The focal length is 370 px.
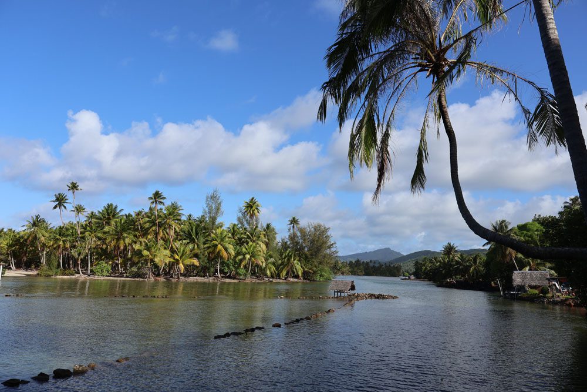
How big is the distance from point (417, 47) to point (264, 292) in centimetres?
4261

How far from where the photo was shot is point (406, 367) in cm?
1350

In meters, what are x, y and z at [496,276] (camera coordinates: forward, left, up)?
(67.75, -36.64, -14.53)

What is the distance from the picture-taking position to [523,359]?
15.4m

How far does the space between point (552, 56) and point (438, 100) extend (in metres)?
2.89

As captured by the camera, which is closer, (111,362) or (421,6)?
(421,6)

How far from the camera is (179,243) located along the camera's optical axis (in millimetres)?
73562

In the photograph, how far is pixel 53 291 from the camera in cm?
3784

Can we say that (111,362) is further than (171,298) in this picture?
No

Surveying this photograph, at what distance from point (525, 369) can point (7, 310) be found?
2789 cm

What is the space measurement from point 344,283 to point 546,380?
35747mm

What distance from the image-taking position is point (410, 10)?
8547 millimetres

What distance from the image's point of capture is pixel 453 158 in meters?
7.88

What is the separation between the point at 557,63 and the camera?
5.70 m

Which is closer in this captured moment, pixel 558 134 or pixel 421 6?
pixel 558 134

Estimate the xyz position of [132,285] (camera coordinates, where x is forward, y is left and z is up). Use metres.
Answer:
(50.19, 21.49, -12.02)

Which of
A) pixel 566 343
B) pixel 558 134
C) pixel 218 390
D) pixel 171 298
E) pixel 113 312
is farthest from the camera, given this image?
pixel 171 298

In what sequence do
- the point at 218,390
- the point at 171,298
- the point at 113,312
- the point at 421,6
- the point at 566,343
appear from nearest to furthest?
the point at 421,6, the point at 218,390, the point at 566,343, the point at 113,312, the point at 171,298

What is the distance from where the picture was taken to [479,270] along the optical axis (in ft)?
259

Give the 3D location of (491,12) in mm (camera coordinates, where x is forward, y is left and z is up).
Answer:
(8469, -4474, 4136)

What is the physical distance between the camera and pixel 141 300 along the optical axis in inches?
1284

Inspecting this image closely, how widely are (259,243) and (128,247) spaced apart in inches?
997

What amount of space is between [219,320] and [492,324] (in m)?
18.3
